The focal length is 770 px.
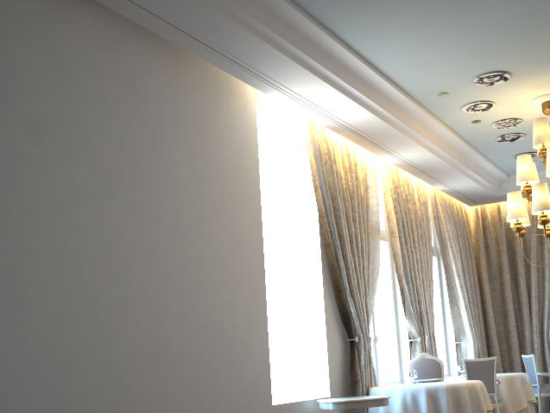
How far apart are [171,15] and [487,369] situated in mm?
6764

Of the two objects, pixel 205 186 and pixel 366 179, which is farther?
pixel 366 179

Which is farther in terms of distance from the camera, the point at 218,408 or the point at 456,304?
the point at 456,304

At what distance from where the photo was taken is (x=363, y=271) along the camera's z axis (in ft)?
32.9

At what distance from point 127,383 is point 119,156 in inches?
72.6

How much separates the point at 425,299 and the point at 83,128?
23.8 feet

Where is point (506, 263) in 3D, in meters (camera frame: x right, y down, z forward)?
(4.44, 1.08, 14.48)

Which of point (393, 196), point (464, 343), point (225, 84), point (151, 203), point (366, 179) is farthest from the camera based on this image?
point (464, 343)

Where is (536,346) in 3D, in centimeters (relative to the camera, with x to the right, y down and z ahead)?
(483, 257, 1385)

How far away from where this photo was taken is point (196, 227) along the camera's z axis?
7.20 meters

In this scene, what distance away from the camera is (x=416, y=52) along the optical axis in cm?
807

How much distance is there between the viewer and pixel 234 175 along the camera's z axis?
7.93 m

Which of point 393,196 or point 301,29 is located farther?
point 393,196

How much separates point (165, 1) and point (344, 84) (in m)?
2.69

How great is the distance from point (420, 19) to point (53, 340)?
14.5 ft

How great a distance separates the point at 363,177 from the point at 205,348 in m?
4.40

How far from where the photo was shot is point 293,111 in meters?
9.36

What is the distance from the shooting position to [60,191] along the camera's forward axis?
576 centimetres

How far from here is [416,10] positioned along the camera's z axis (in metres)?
7.13

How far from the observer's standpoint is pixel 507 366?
47.2 ft

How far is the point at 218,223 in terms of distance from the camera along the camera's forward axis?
297 inches

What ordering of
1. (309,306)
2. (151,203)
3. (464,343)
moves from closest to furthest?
1. (151,203)
2. (309,306)
3. (464,343)

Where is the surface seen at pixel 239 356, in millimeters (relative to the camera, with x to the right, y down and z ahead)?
(-347, 1473, 7490)
